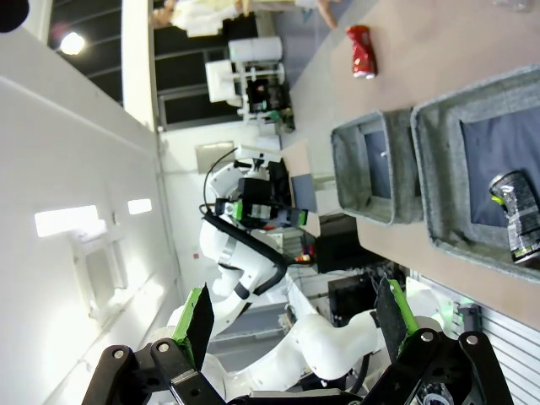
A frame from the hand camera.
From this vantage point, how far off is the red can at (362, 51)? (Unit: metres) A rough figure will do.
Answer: Somewhere near 0.6m.
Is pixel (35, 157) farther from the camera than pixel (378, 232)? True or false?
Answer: True
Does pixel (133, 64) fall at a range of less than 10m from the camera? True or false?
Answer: True
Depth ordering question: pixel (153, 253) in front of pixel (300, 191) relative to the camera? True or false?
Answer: False
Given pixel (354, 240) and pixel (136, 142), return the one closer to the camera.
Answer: Pixel (354, 240), by the look of it.
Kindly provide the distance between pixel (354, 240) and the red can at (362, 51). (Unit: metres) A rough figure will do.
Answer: Best guess: 1.4m.
